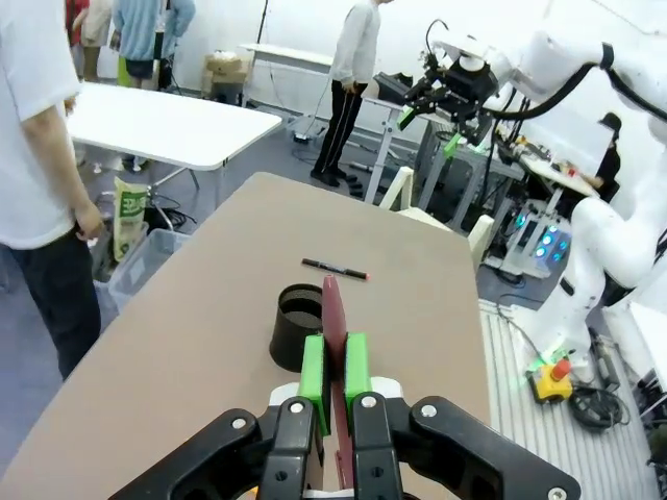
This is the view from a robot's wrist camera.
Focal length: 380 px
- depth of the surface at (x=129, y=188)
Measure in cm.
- ~176.5cm
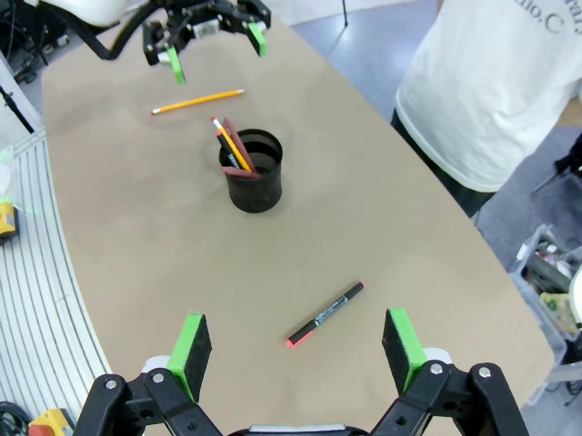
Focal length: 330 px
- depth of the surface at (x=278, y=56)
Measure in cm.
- ~63.3cm
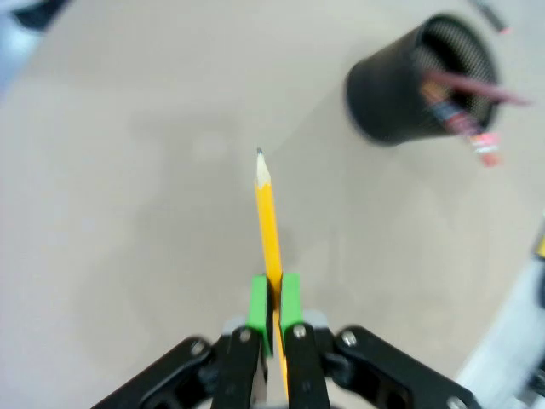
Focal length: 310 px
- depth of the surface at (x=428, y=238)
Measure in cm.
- ~28.1cm
